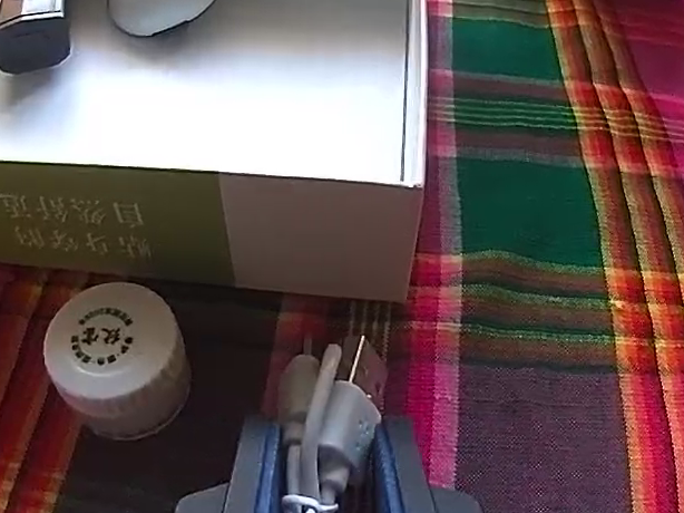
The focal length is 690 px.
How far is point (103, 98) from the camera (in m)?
0.197
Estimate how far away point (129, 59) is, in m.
0.210
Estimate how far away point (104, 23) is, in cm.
22.5
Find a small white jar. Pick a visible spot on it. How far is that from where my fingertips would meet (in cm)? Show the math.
Where the fingertips would meet: at (324, 454), depth ≈ 12.9 cm
Small white jar: at (116, 359), depth ≈ 12.2 cm
Forward = object depth - fingertip depth = 12.2 - 12.9 = -0.7 cm
Right of the fingertips ≈ -3.8 cm
Down from the fingertips ≈ -1.9 cm
Total distance = √(forward² + right² + down²) = √((-0.7)² + (-3.8)² + (-1.9)²) = 4.3 cm
